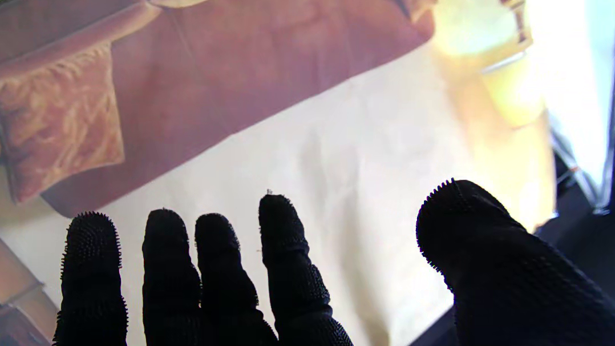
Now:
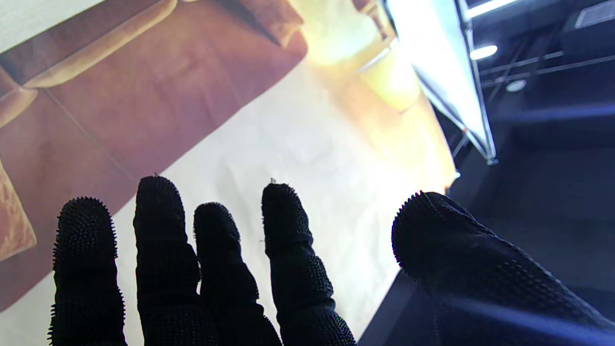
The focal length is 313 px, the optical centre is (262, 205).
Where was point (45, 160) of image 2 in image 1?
[151, 82]
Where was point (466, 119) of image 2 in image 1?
[580, 157]
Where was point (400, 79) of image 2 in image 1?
[525, 90]
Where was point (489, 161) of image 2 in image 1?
[597, 210]
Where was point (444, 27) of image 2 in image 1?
[596, 43]
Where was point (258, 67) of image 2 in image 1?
[380, 39]
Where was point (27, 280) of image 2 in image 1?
[107, 193]
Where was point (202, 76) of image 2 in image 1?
[321, 33]
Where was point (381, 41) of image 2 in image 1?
[517, 44]
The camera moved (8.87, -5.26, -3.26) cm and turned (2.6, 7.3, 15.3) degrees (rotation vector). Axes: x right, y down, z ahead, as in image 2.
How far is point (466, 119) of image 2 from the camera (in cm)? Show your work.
Match in image 1: (580, 157)
Lens distortion: too large to triangulate
Depth by eye ≈ 139.1 cm
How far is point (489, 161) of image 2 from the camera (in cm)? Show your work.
Match in image 1: (597, 210)
Lens distortion: too large to triangulate
Depth by eye ≈ 142.8 cm
